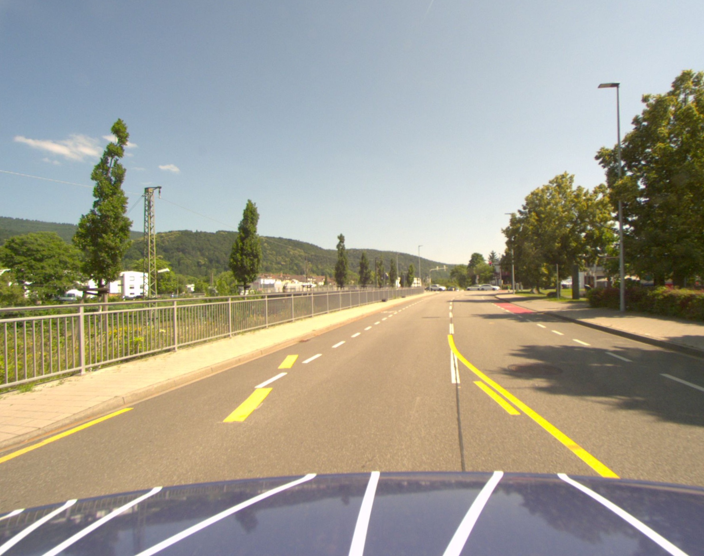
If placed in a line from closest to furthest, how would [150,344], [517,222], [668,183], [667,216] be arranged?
[150,344], [667,216], [668,183], [517,222]

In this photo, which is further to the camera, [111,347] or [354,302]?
[354,302]

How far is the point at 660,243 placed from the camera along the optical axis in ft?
47.6

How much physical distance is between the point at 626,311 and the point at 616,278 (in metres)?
4.69

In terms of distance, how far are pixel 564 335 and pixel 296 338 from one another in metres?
8.63

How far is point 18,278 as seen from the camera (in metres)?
78.9

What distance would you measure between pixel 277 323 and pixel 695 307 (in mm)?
14786

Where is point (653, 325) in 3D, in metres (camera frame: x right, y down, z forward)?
(10.06, 1.60, 11.33)

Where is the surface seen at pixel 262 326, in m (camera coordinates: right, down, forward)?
(-3.28, 1.84, 13.90)

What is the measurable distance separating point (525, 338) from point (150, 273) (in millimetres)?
26746

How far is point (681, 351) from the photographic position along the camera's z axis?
7.44 meters

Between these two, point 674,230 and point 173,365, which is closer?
point 173,365

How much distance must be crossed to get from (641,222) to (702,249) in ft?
8.01

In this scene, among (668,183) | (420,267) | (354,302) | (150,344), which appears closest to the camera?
(150,344)

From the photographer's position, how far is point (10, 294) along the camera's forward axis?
2816 inches

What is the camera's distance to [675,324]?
1142cm

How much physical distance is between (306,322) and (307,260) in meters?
7.32

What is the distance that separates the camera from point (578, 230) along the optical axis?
31935 millimetres

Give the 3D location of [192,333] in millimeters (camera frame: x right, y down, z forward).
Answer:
(-4983, 1787, 11830)

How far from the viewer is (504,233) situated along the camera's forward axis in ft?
110

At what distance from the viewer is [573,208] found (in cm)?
2807

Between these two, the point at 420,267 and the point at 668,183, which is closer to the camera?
the point at 668,183

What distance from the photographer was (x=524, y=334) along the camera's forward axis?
11.6 m
